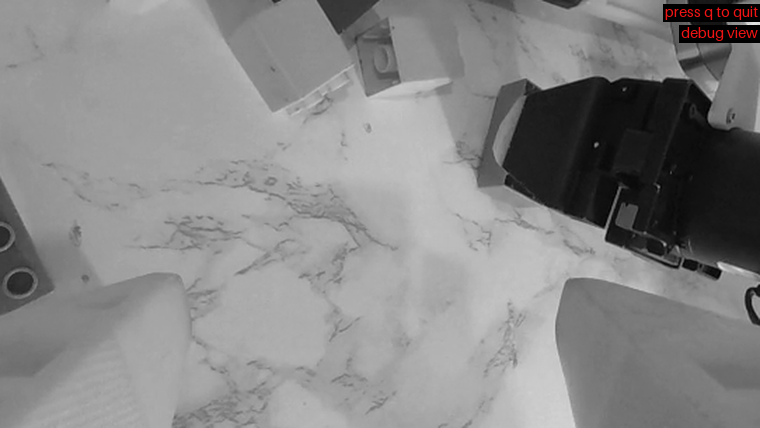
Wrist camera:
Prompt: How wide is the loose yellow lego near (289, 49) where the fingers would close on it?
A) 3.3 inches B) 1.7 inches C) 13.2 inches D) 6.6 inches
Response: B

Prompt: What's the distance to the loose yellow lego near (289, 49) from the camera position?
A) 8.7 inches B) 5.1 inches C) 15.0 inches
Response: A

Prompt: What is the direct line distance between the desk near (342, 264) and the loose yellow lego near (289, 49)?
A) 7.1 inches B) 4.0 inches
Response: B

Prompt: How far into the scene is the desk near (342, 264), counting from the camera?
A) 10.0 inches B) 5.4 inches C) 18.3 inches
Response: A

